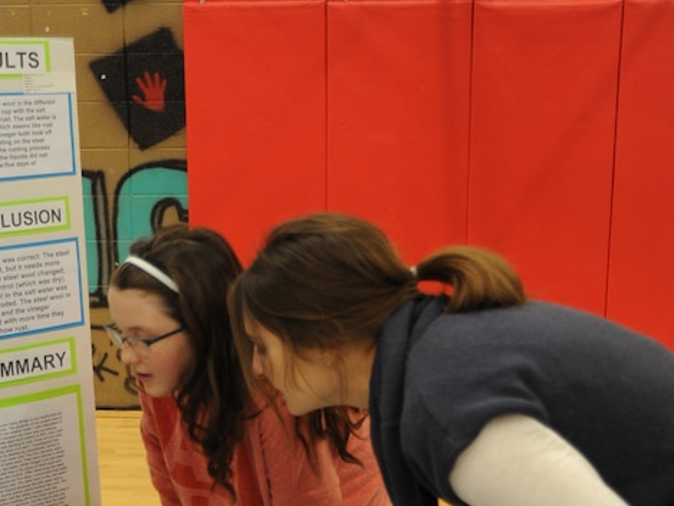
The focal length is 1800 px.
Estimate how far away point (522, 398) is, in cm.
175.5
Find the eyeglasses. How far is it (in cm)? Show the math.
Pixel: (137, 339)
Edge pixels: (111, 338), (184, 331)
Span in pixels = √((184 − 111)² + (338 − 331)²) = 73 px
True span ≈ 9.5 cm
Distance from the camera = focal length × true span ÷ span in pixels = 1800 × 9.5 ÷ 73 = 234.2 cm
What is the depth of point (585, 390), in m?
1.800
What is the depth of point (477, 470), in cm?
175.7
